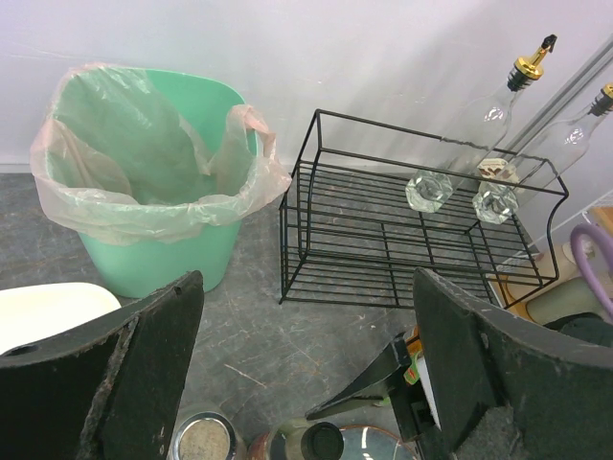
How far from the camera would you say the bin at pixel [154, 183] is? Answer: Approximately 57.4 cm
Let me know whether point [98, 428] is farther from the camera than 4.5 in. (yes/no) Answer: No
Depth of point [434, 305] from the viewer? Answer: Approximately 12.3 cm
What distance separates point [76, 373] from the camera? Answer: Approximately 6.8 cm
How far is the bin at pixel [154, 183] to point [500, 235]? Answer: Approximately 76.2 cm
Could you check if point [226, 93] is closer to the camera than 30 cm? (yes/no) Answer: No
